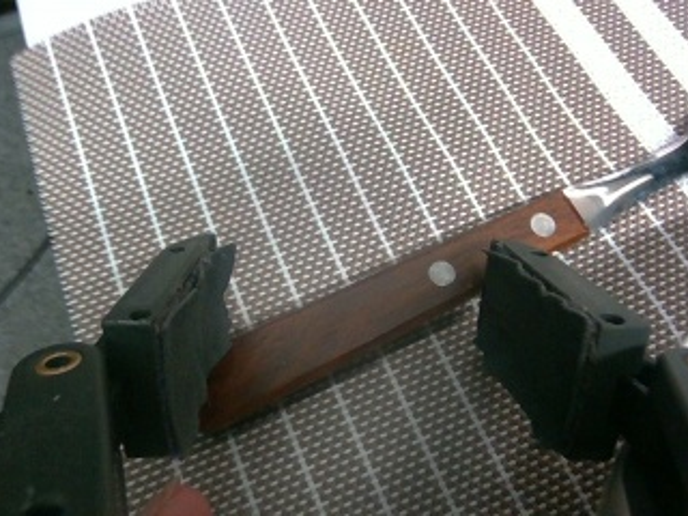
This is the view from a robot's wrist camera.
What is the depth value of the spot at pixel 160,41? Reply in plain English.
Roughly 12.8 cm.
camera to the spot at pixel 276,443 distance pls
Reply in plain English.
Around 9.8 cm.
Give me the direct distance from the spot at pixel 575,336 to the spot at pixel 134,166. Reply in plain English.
I get 10.5 cm.
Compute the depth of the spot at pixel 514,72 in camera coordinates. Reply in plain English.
13.3 cm.
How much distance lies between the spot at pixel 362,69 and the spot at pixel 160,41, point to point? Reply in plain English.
I get 5.8 cm.
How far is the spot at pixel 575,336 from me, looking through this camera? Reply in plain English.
Roughly 6.8 cm from the viewpoint.
